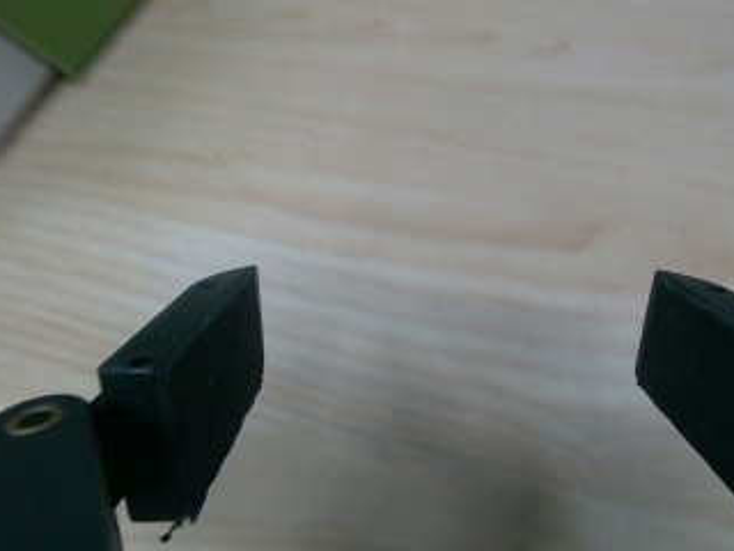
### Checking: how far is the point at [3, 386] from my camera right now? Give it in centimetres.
14.5 cm, roughly.

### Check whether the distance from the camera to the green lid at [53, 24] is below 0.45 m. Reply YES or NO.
YES.

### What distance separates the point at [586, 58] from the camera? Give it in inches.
About 8.1 in from the camera.

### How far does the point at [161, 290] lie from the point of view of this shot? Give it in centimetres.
That's 15.8 cm.

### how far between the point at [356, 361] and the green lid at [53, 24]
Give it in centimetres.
It's about 17.4 cm.

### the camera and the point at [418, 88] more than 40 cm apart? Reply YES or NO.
NO.

